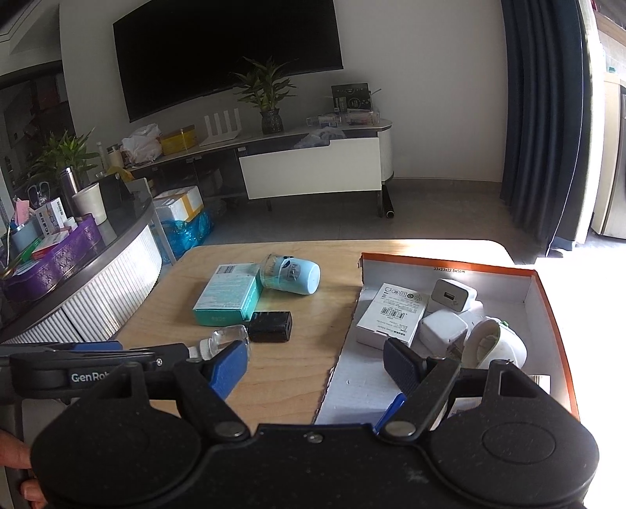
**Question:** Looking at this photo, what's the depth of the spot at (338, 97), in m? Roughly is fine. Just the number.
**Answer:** 1.27

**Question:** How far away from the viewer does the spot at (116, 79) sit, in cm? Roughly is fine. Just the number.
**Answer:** 127

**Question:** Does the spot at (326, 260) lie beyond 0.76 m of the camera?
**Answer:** no

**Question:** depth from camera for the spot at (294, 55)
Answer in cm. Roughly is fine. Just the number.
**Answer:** 115

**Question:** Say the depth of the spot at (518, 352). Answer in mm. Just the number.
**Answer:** 206

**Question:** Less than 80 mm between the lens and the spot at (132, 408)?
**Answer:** yes

